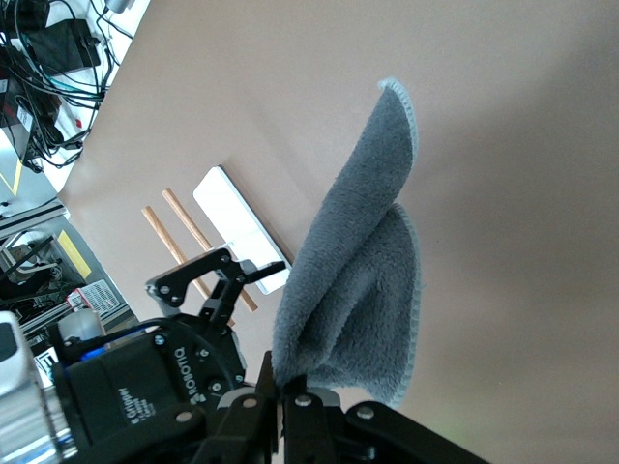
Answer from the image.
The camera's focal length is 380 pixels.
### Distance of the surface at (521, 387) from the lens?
48.5 cm

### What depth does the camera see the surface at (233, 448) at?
8.8 cm

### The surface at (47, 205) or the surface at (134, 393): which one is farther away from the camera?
the surface at (47, 205)

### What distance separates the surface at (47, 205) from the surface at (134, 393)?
108.5 cm

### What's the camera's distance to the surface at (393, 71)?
41.9 cm

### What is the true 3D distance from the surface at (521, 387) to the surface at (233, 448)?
51.5 cm

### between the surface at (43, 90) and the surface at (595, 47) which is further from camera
the surface at (43, 90)

